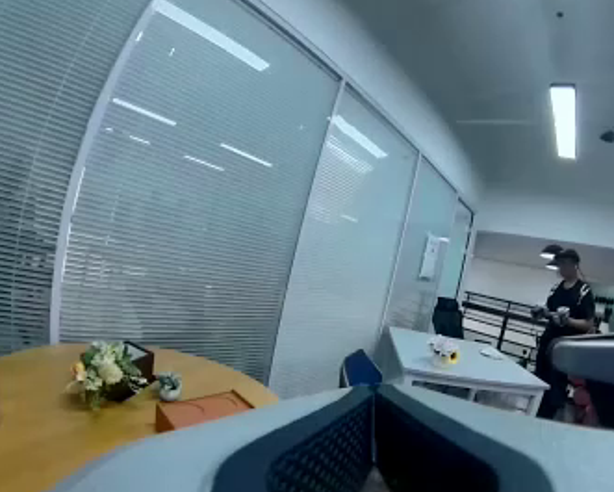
The container at 201,411 has a depth from the camera of 0.7 meters.
A string stretched from the container at 201,411 to pixel 449,203 would measure 3.3 meters.
Out of pixel 449,203 and pixel 531,52, closest to the camera is pixel 531,52.
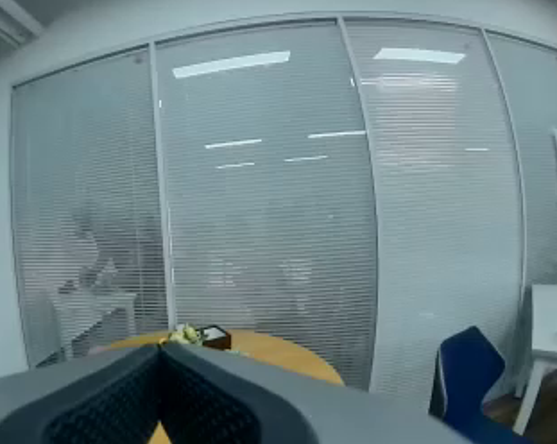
The table at 267,350 has a depth from the camera of 1.1 meters.
A string stretched from the table at 267,350 to pixel 233,158 would measure 0.9 meters.
Out of pixel 287,410 and pixel 217,167, closest to the camera is pixel 287,410.
